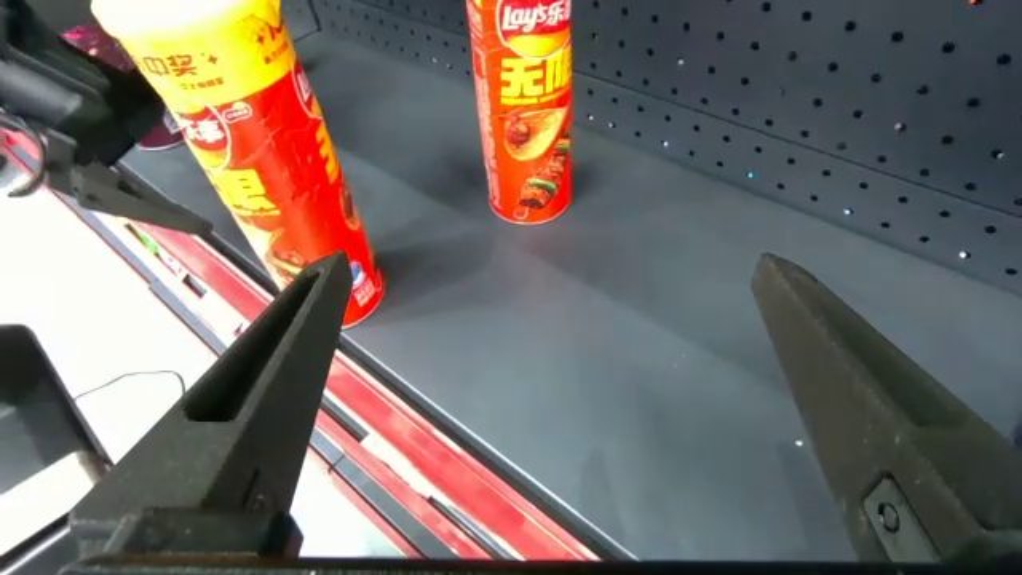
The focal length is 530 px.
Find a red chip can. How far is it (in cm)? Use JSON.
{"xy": [211, 48], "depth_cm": 20.6}
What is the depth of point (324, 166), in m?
0.277
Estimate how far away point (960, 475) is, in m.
0.066
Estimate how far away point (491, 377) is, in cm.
33.3
